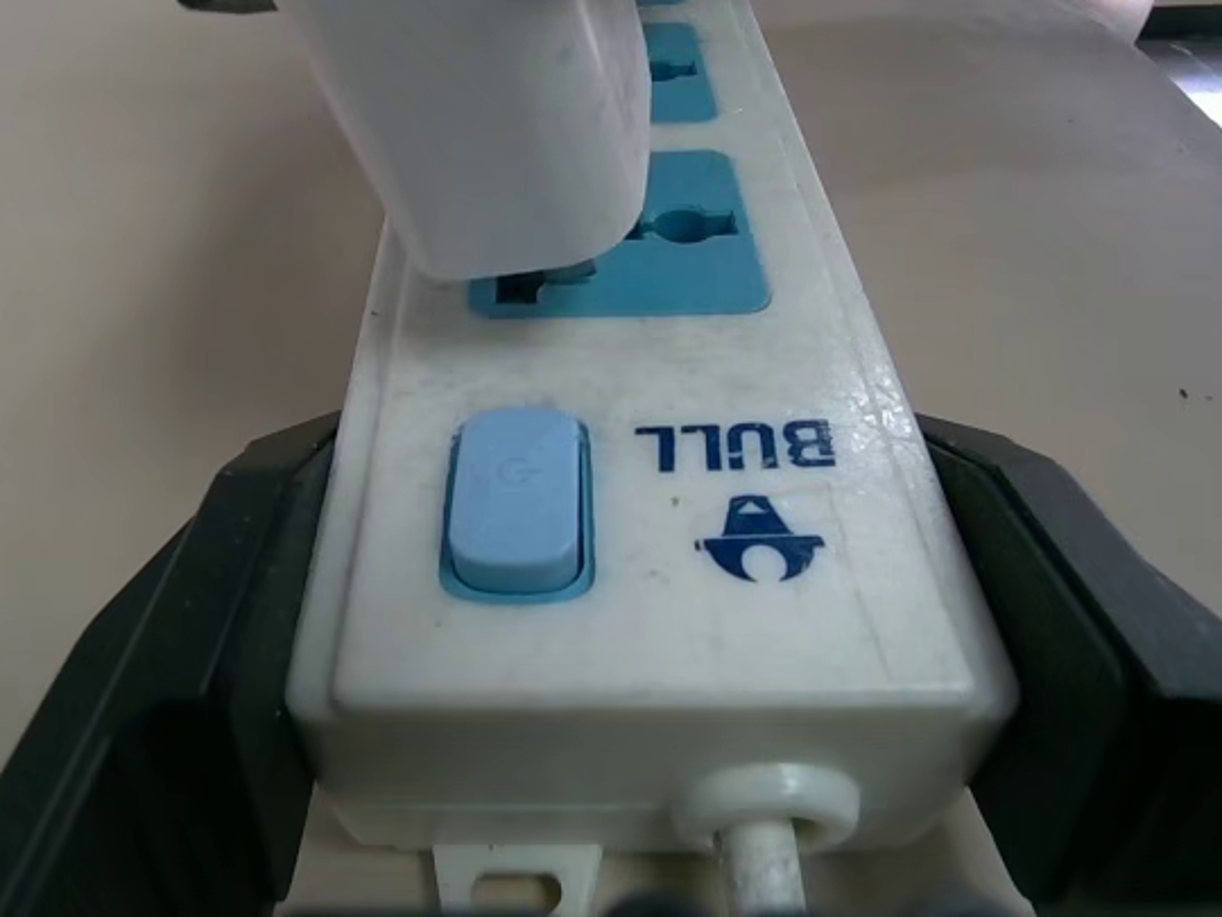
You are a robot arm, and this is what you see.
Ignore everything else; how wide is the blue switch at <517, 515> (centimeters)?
1.1 centimeters

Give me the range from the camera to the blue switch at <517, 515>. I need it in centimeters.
7.3 centimeters

